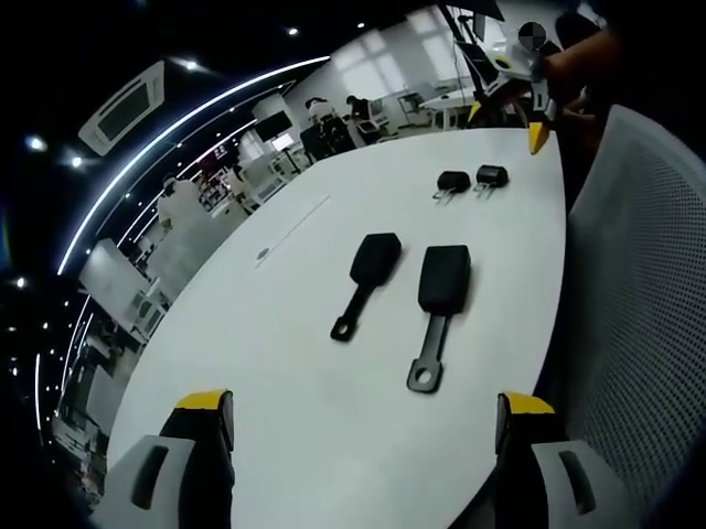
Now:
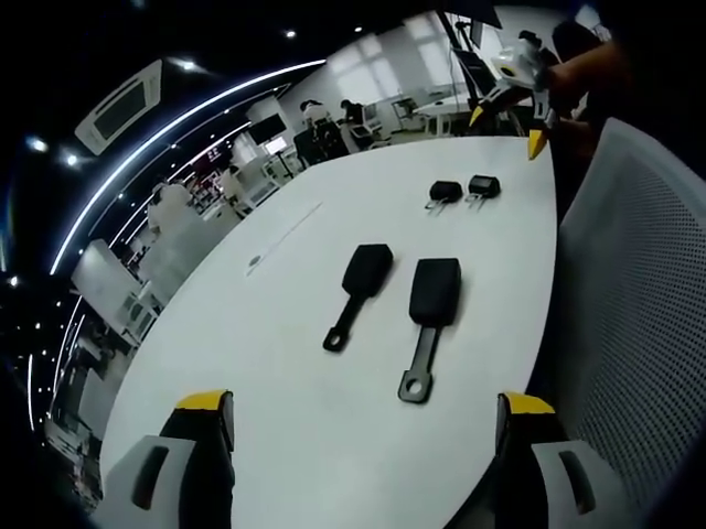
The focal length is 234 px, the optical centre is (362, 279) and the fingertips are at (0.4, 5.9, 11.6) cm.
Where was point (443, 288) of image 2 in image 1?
[452, 276]
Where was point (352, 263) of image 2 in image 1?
[359, 253]
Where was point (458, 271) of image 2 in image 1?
[467, 258]
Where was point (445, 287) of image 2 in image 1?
[454, 274]
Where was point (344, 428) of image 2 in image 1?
[351, 420]
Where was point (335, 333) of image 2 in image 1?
[343, 322]
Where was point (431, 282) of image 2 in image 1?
[440, 270]
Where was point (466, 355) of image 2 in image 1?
[476, 342]
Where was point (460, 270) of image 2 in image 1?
[469, 257]
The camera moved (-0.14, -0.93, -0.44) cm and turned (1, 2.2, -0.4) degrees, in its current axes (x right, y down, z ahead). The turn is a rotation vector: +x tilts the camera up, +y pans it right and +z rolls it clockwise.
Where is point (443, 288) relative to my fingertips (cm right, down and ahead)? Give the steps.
In image 1: (452, 276)
Lens distortion: small
Corrected for the turn = (452, 276) rotated by (-1, -2.2, 0.4) degrees = (442, 281)
Parallax in y = 281 - 288 = -7 px, too small to triangulate
Estimated depth ~ 23.3 cm
Right of the camera ~ 8.3 cm
Down from the camera ~ 0.9 cm
Offset = (right, down, depth) - fingertips = (8.3, 0.9, 23.3) - (0.4, 5.9, 11.6) = (7.9, -5.0, 11.7) cm
Would the fingertips close on that exact spot? no
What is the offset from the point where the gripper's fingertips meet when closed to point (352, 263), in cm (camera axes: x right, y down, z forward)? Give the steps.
In image 1: (359, 253)
Lens distortion: small
Corrected for the turn = (359, 253) rotated by (-1, -2.2, 0.4) degrees = (350, 257)
Parallax in y = 257 - 263 = -6 px, too small to triangulate
Estimated depth ~ 32.4 cm
Right of the camera = (x - centre x) * depth / focal length = (352 - 362) * 32.4 / 234 = -1.4 cm
Down from the camera = (y - centre y) * depth / focal length = (263 - 279) * 32.4 / 234 = -2.2 cm
Offset = (right, down, depth) - fingertips = (-1.4, -2.2, 32.4) - (0.4, 5.9, 11.6) = (-1.8, -8.1, 20.8) cm
Would the fingertips close on that exact spot? no
